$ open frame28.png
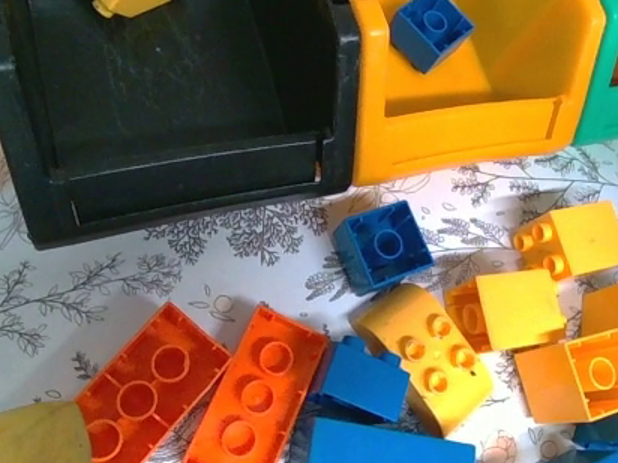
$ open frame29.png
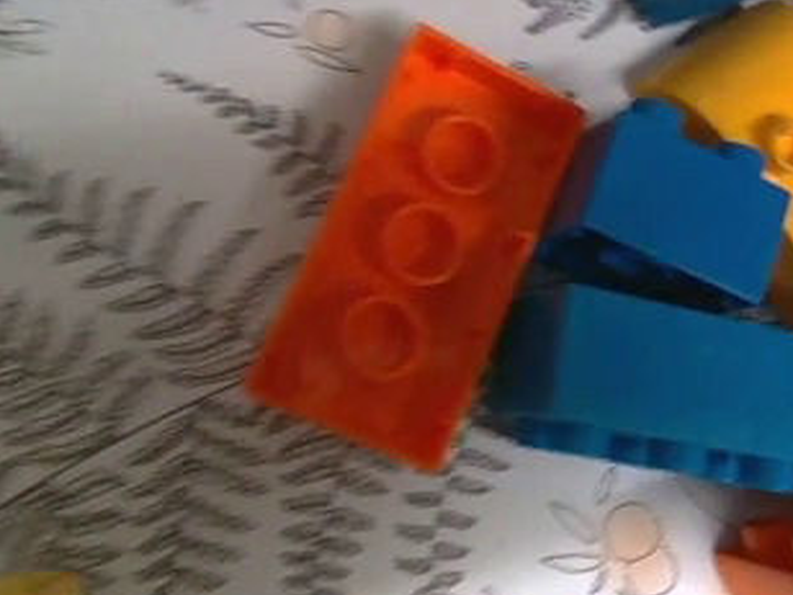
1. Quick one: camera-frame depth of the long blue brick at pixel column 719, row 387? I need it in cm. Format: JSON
{"result_cm": 14.8}
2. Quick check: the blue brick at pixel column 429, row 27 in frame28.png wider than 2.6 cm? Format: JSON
{"result": true}
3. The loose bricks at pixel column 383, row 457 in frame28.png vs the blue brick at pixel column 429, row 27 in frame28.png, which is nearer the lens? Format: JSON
{"result": "loose bricks"}
